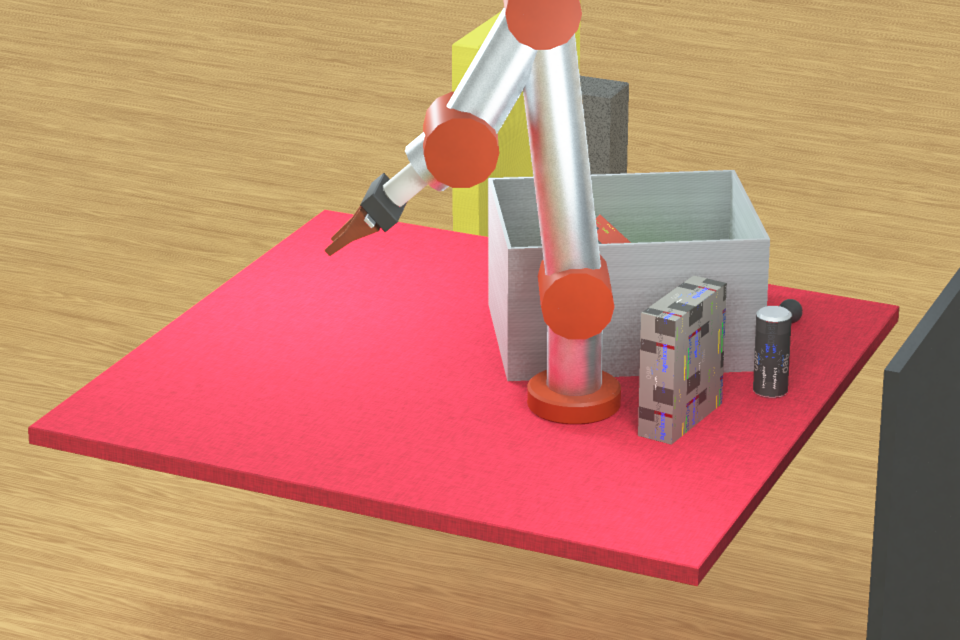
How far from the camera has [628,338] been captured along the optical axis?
4.159 meters

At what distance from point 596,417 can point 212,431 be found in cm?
56.9

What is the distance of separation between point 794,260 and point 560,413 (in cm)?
250.2

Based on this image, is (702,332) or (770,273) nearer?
(702,332)

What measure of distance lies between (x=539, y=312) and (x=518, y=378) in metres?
0.114

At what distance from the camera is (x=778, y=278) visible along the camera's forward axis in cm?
632.7

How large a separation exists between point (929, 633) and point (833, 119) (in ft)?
12.030

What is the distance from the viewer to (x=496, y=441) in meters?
3.978

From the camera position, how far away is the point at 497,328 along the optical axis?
4298 mm

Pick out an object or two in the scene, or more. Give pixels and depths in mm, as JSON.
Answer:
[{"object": "box", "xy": [681, 359], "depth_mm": 3933}]

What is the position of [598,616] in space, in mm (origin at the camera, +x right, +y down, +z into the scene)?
(214, 535, 4894)

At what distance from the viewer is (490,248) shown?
4365mm

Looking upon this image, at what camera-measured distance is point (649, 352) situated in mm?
3931

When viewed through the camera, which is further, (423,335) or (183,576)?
(183,576)

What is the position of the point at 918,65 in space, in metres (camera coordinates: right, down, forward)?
(1.255, -0.728, 7.759)

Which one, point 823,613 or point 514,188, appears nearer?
point 514,188

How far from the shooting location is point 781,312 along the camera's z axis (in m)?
4.076

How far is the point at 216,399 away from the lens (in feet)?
13.484
